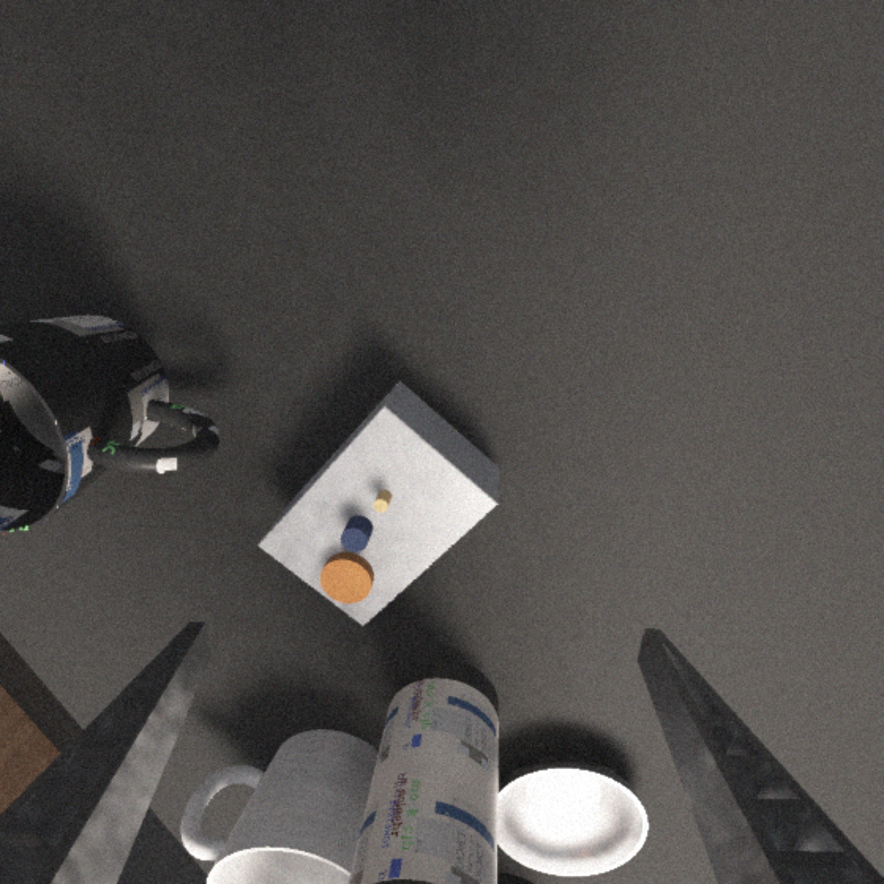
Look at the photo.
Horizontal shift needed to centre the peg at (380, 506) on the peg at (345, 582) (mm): 45 mm
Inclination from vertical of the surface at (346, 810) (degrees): 6°
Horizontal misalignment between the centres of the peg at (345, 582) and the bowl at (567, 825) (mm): 208 mm
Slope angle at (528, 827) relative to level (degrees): 35°
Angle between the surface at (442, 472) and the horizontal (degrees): 0°
